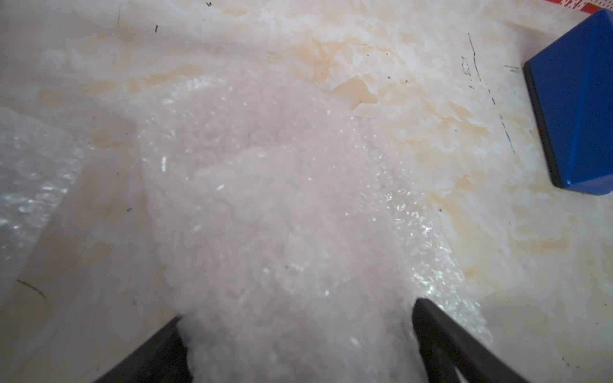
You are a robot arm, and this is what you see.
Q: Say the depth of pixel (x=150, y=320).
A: Approx. 11.6cm.
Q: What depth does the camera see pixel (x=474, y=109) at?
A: Approx. 21.8cm.
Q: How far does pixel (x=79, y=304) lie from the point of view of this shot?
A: Approx. 11.1cm.
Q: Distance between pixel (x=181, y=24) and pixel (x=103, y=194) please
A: Approx. 13.1cm.
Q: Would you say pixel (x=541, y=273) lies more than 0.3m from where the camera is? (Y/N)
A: N.
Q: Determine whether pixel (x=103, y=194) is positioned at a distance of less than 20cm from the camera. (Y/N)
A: Y.
